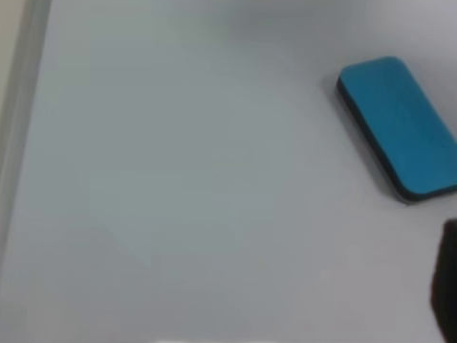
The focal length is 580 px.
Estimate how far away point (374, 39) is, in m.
0.46
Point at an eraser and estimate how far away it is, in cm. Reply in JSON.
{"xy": [401, 125], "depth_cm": 39.1}
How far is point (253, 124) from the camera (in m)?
0.41
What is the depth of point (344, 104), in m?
0.42
